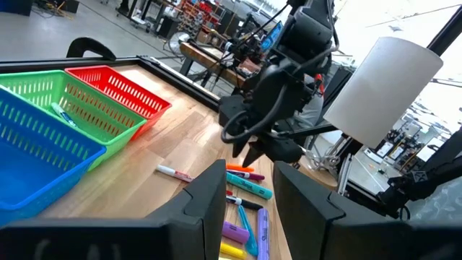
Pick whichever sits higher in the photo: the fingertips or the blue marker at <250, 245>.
the fingertips
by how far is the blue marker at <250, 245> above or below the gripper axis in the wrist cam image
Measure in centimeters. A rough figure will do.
21 centimeters down
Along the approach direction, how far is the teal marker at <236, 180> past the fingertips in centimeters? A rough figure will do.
29 centimeters
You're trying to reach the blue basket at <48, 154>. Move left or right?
left
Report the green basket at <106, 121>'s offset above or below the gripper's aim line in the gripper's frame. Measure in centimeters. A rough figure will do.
6 centimeters down
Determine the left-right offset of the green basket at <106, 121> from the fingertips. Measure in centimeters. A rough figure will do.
21 centimeters left
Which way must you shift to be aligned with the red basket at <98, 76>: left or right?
left
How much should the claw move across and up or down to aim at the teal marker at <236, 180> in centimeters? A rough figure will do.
0 centimeters left and 18 centimeters down
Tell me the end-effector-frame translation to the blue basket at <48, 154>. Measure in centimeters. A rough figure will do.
22 centimeters left, 6 centimeters down and 15 centimeters forward
